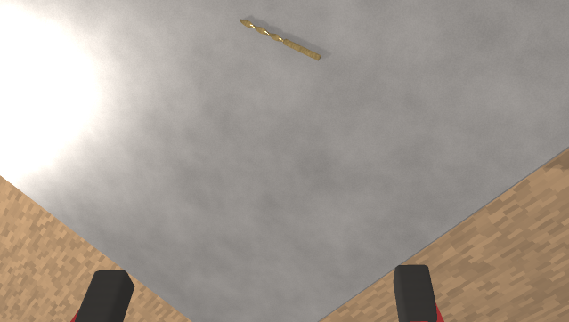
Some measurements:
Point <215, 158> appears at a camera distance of 353 mm.
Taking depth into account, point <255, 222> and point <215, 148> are 69 mm apart.
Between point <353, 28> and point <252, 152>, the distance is 117 mm.
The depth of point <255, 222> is 370 mm.
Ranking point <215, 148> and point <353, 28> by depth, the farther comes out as point <215, 148>.
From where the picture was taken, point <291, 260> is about 377 mm away.
